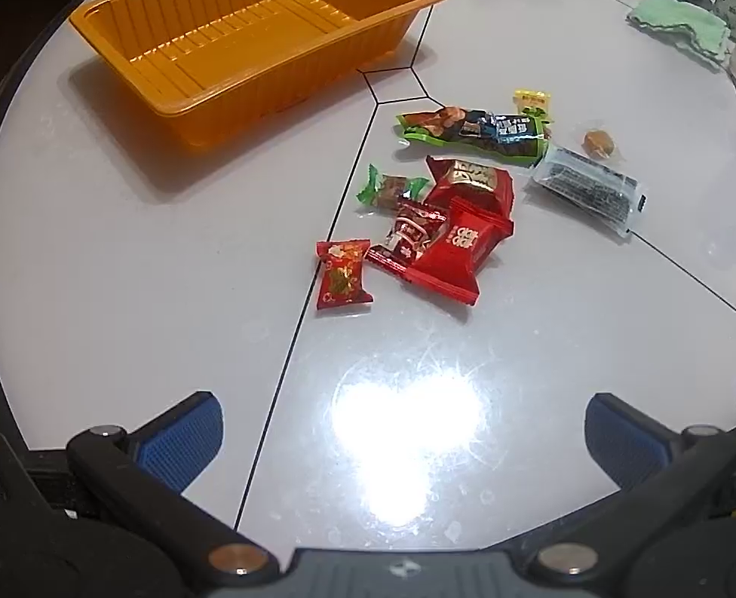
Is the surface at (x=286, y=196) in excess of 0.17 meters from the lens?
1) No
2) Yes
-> 2) Yes
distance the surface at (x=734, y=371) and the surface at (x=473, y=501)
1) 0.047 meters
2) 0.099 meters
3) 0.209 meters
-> 3) 0.209 meters
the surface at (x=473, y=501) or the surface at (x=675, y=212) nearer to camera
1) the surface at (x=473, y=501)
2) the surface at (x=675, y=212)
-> 1) the surface at (x=473, y=501)
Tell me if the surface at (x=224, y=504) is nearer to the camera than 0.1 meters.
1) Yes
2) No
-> 2) No
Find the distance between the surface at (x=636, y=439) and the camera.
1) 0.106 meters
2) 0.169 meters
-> 1) 0.106 meters
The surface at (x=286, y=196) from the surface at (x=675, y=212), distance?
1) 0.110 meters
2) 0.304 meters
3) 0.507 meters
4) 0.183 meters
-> 2) 0.304 meters
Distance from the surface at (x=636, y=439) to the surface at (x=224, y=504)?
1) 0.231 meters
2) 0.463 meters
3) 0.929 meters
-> 1) 0.231 meters
